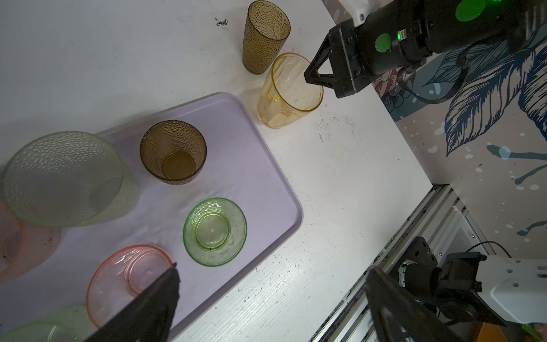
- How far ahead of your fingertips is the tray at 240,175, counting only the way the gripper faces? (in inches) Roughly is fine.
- About 9 inches.
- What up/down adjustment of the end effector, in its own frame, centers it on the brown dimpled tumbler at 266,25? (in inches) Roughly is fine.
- Up by 6 inches.
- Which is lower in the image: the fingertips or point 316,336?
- Point 316,336.
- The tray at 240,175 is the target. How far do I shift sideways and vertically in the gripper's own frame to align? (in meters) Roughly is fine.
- Left by 0.05 meters; down by 0.08 meters.
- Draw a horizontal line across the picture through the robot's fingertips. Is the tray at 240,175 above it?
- Yes.
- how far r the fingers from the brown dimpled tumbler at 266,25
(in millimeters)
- About 408 millimeters.
